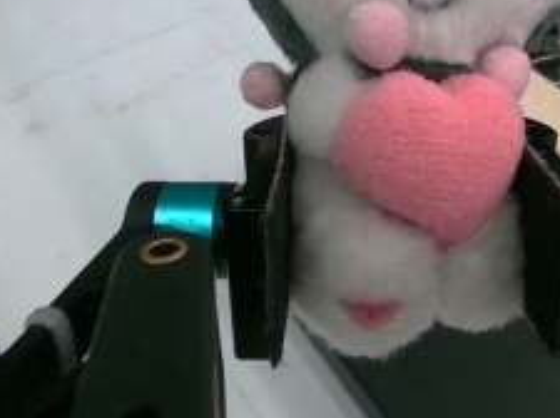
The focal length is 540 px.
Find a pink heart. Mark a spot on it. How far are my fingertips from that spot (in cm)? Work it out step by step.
Where the fingertips would meet: at (380, 170), depth ~ 11.2 cm
Pink heart: at (429, 145), depth ~ 7.7 cm
Ahead = object depth - fingertip depth = 7.7 - 11.2 = -3.5 cm
Right of the fingertips ~ 0.4 cm
Down from the fingertips ~ -0.6 cm
Distance = sqrt(ahead**2 + right**2 + down**2) = sqrt((-3.5)**2 + 0.4**2 + (-0.6)**2) = 3.6 cm
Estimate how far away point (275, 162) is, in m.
0.087
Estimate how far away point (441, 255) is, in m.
0.087
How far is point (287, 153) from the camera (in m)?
0.092
